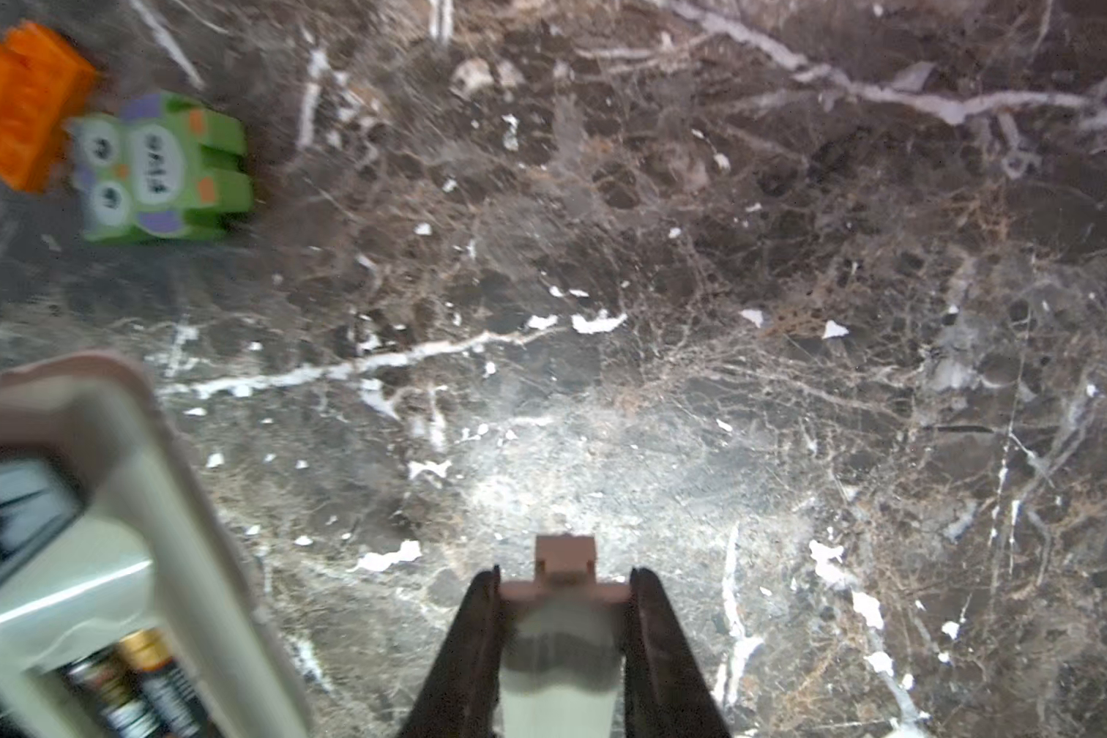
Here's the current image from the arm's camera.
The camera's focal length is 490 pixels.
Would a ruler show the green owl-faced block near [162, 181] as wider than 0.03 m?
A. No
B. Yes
B
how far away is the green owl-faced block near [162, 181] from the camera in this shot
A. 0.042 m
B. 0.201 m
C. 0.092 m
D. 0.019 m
B
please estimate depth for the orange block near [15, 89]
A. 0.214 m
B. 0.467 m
A
